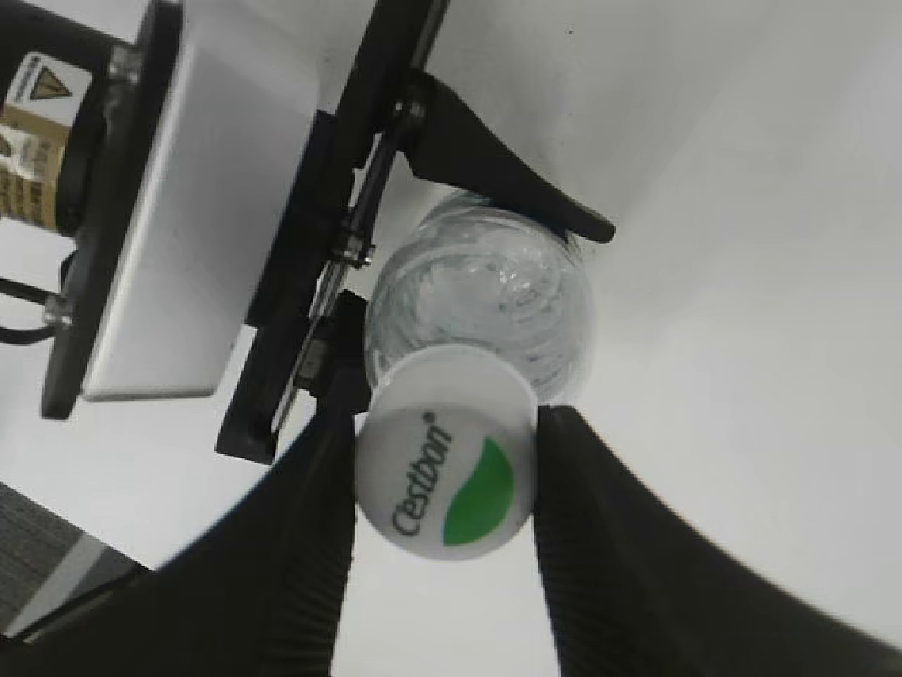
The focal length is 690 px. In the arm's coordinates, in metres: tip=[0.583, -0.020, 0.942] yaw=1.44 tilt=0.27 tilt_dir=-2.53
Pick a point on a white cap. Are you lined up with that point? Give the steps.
White cap: pixel (447, 473)
Spot straight below the gripper: (448, 458)
Gap right in the picture ≈ 0.001 m
Gap up in the picture ≈ 0.000 m
Picture right, in the arm's axes = (cos(yaw), sin(yaw)) = (cos(1.44), sin(1.44)) = (0.130, 0.991)
Picture up, in the arm's axes = (-sin(yaw), cos(yaw)) = (-0.991, 0.130)
Move = gap right × picture right + gap up × picture up = 0.001 × (0.130, 0.991) + 0.000 × (-0.991, 0.130) = (0.000, 0.001) m
Target = tip + move = (0.583, -0.020) + (0.000, 0.001) = (0.583, -0.019) m
Length of the move = √(0.000² + 0.001²) = 0.001 m
Lined up (within 0.02 m)? 0.001 < 0.02, so yes
